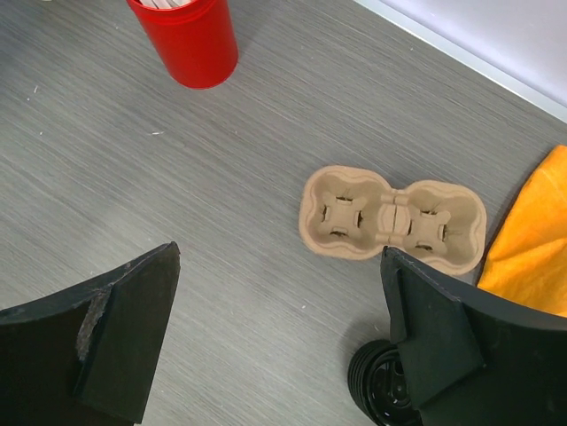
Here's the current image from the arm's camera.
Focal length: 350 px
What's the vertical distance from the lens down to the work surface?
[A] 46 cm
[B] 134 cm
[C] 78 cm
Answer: [A] 46 cm
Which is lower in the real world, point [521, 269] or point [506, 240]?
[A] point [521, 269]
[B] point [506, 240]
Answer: [B] point [506, 240]
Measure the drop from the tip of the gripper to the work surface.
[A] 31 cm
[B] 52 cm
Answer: [A] 31 cm
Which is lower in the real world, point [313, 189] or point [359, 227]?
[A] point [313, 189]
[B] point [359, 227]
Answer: [B] point [359, 227]
